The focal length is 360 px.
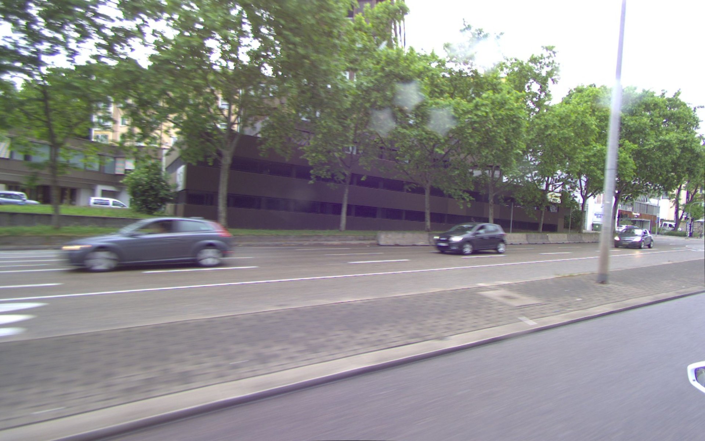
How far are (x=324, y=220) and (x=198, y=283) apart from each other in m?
22.9

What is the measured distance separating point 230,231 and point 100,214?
16019 mm

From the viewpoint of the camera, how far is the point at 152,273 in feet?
29.4

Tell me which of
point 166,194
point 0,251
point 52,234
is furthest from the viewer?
point 166,194

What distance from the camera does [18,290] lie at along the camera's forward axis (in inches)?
249

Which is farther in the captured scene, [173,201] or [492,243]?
[173,201]

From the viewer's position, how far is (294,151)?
2858cm

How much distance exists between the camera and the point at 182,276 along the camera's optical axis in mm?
8328

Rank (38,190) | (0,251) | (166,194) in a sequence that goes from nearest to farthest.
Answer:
(0,251)
(166,194)
(38,190)

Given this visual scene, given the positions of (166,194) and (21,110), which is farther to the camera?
(166,194)

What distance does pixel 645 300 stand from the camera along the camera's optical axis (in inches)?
288

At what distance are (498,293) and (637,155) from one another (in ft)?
127

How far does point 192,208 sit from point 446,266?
64.3 ft

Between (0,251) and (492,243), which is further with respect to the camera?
(492,243)

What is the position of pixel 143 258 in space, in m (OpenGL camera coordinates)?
(-5.79, -0.92, -9.86)

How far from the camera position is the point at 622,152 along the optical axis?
31427 millimetres

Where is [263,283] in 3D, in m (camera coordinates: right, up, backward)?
(-1.96, -1.23, -7.74)

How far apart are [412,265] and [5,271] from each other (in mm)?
10578

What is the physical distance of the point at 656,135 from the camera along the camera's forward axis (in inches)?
1358

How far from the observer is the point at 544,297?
21.9 feet

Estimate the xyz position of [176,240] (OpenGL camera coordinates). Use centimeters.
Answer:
(-507, -48, -1022)

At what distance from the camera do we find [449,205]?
38.2 metres

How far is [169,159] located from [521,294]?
3393 cm
